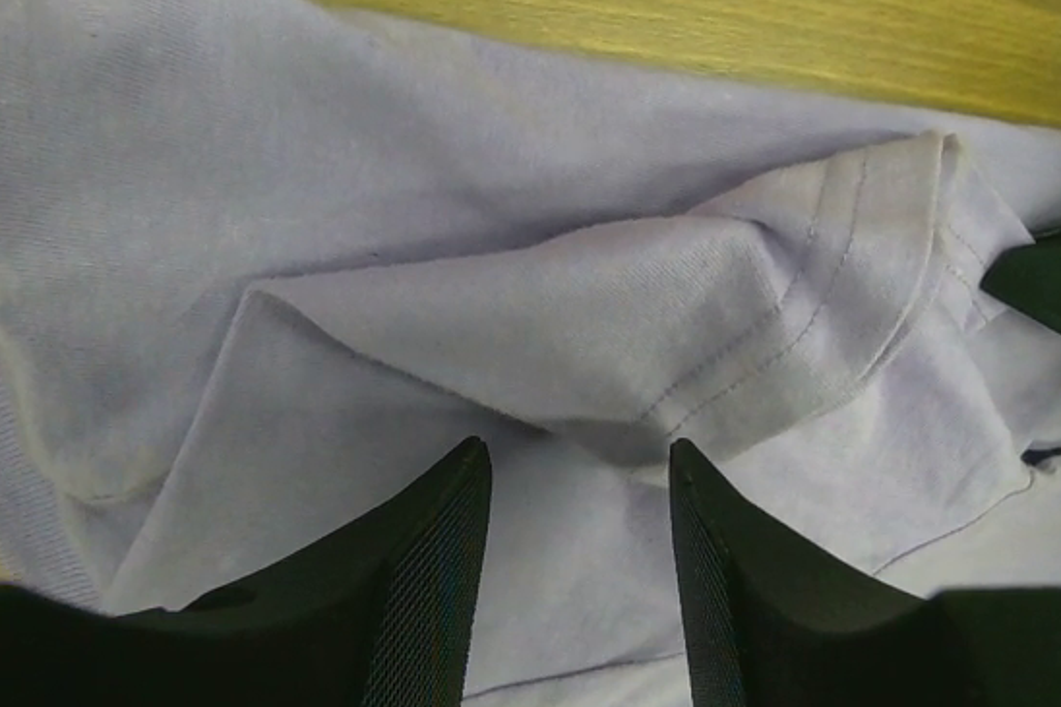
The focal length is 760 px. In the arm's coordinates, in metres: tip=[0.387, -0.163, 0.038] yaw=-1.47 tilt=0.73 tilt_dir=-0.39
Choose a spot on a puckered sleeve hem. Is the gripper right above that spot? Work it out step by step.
Puckered sleeve hem: pixel (835, 276)
Where the gripper would land: (564, 447)
Offset right in the image ≈ 0.036 m
Offset up in the image ≈ 0.038 m
Image right, in the arm's axes = (cos(yaw), sin(yaw)) = (cos(-1.47), sin(-1.47)) = (0.101, -0.995)
Image up, in the arm's axes = (-sin(yaw), cos(yaw)) = (0.995, 0.101)
Move = offset right * image right + offset up * image up = 0.036 * (0.101, -0.995) + 0.038 * (0.995, 0.101) = (0.041, -0.032) m
Goal = tip + move = (0.387, -0.163) + (0.041, -0.032) = (0.428, -0.195) m
Length of the move = sqrt(0.041^2 + (-0.032)^2) = 0.052 m
Lined up (within 0.02 m)? 0.052 >= 0.02, so no
